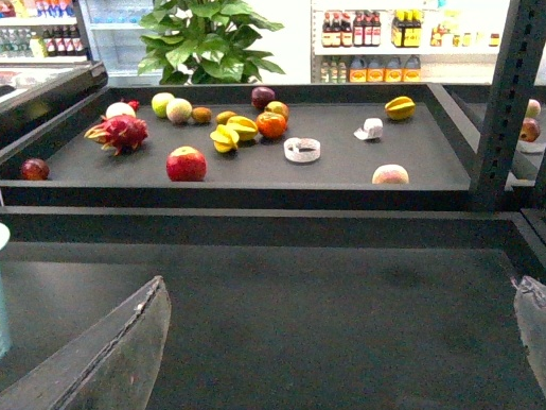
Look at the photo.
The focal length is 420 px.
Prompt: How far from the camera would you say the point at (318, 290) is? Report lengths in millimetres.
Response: 722mm.

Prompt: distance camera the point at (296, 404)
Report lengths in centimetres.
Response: 55.7cm.

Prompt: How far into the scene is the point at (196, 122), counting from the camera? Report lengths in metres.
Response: 1.397m.

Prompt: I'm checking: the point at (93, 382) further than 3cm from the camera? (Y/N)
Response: Y.

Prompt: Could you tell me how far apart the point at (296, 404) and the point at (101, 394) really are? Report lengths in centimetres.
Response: 53.7cm.

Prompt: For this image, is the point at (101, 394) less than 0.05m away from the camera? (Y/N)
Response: N.

